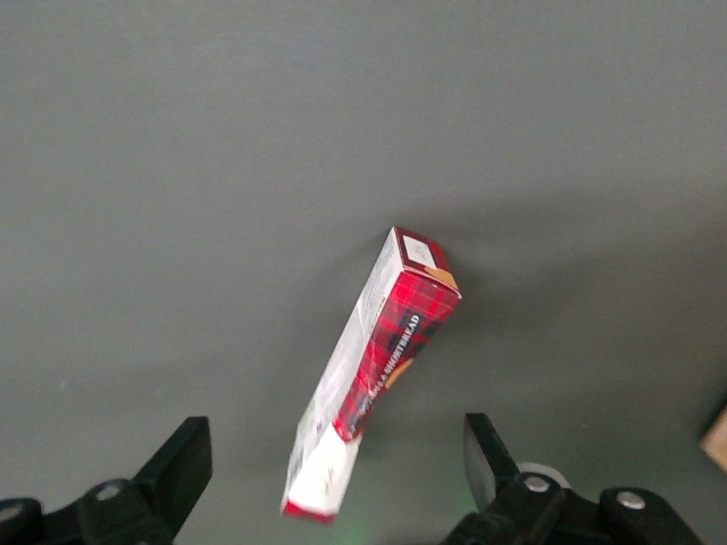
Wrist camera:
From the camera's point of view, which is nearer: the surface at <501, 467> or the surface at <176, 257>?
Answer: surface at <501, 467>
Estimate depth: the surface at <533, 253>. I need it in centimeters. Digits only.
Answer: 36.0
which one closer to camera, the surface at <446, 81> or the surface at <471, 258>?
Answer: surface at <446, 81>
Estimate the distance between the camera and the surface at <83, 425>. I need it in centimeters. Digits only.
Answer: 40.4
